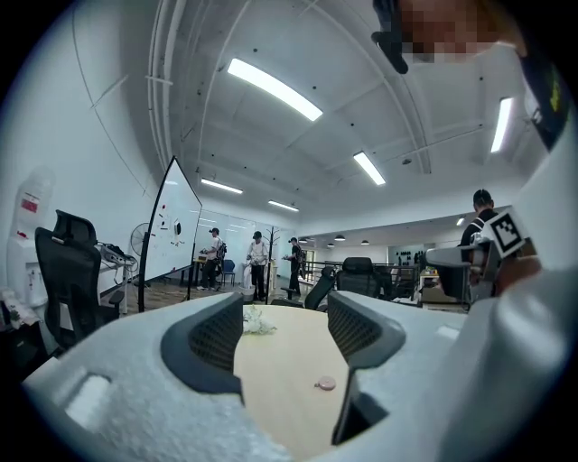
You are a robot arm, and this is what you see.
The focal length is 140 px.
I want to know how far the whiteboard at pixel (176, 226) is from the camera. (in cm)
103.1 cm.
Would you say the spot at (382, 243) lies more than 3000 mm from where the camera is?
Yes.
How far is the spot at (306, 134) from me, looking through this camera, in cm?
269.5 cm.
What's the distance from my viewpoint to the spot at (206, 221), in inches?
167.5 in.
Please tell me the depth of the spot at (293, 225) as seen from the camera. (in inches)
245.1 in.
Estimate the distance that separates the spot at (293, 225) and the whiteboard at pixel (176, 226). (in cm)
533.5 cm.
